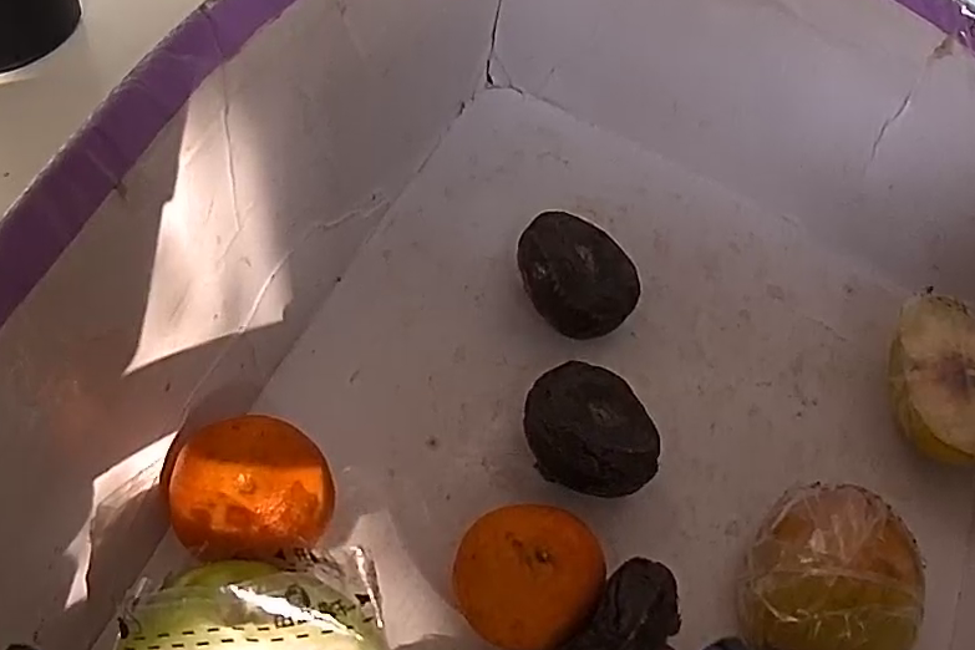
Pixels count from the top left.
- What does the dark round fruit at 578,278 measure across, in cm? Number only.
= 4.1
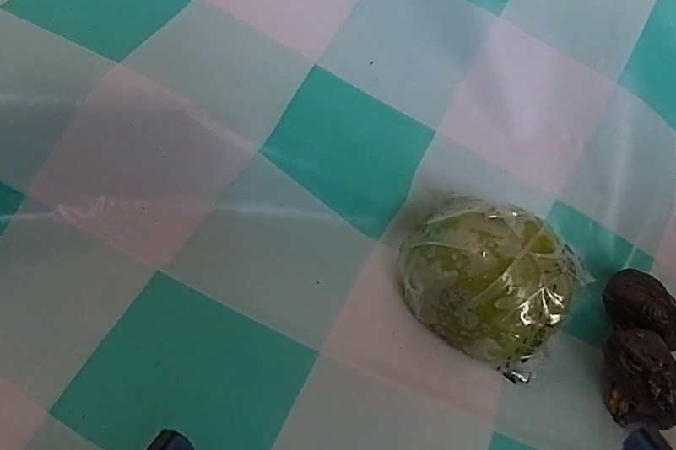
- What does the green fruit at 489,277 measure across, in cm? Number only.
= 5.7
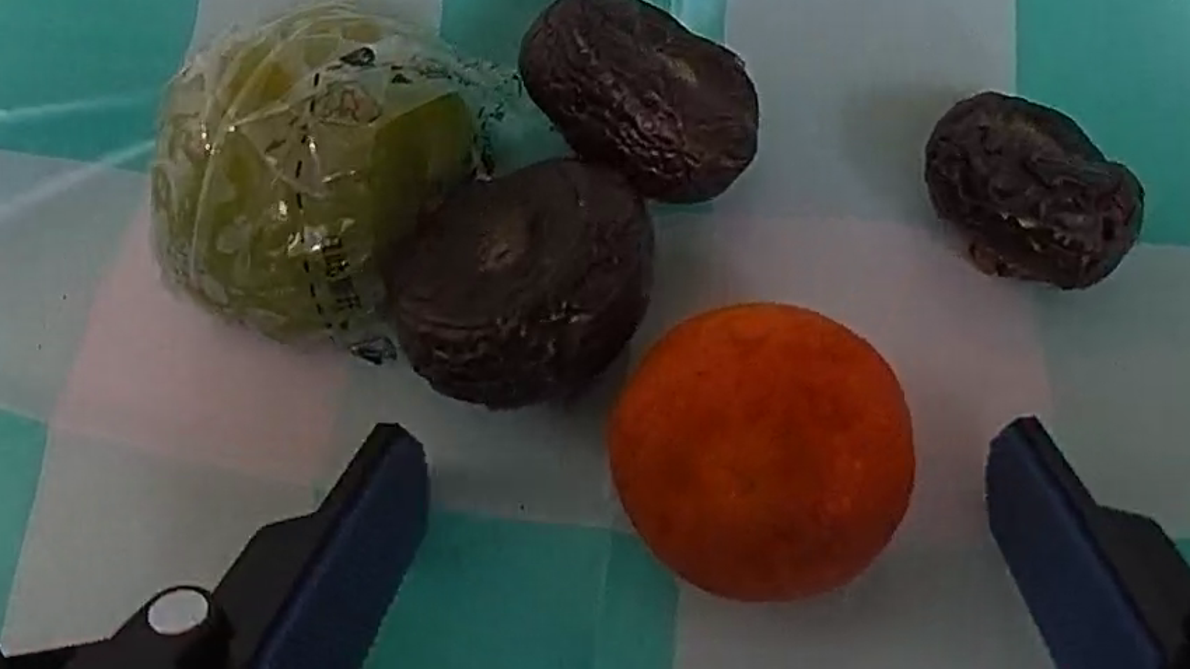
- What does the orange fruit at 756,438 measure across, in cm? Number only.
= 3.7
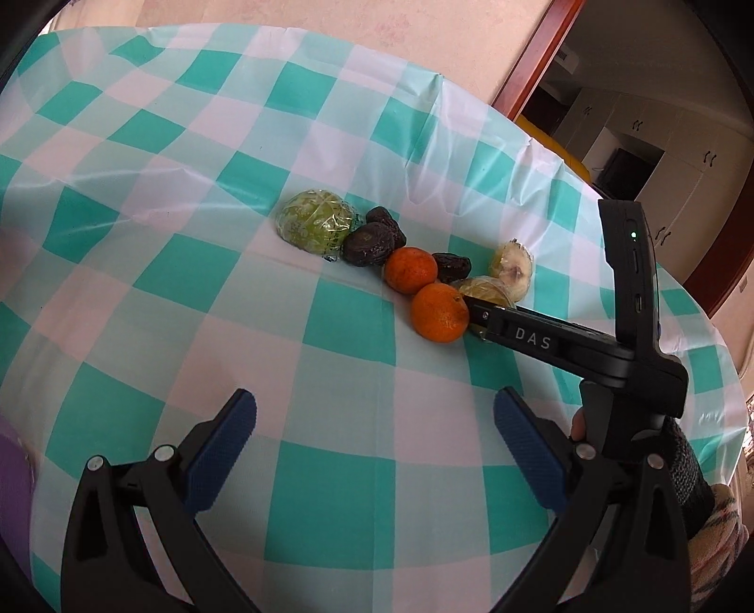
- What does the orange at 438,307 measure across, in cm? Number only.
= 3.9
